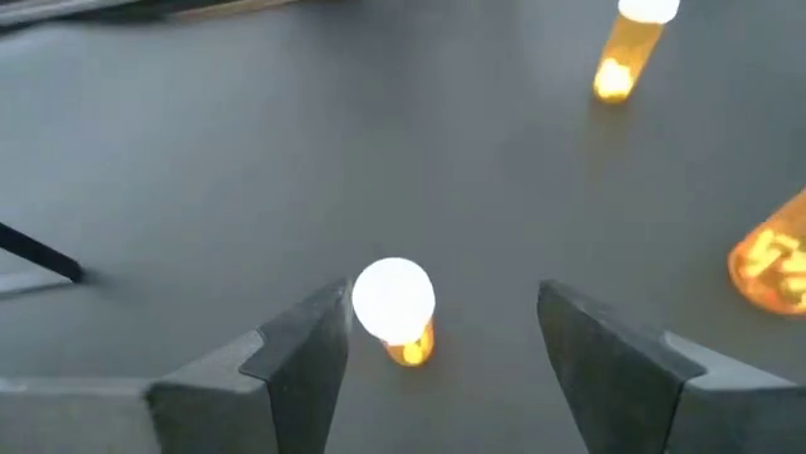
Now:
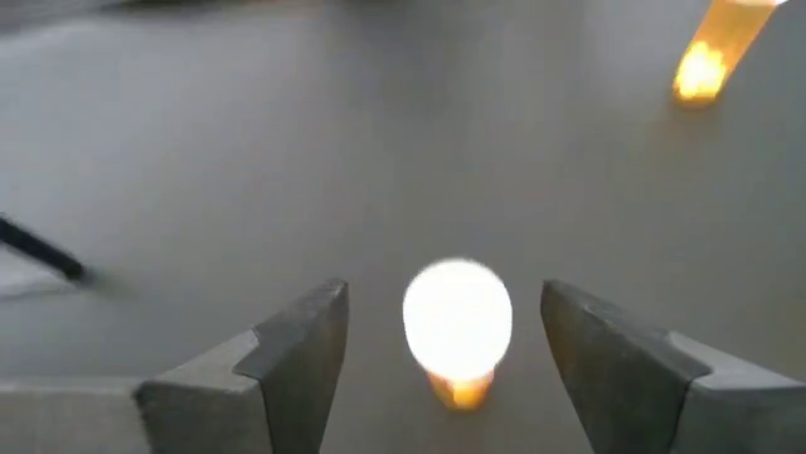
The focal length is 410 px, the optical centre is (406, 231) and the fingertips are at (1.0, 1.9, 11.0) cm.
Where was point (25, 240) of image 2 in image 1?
[22, 243]
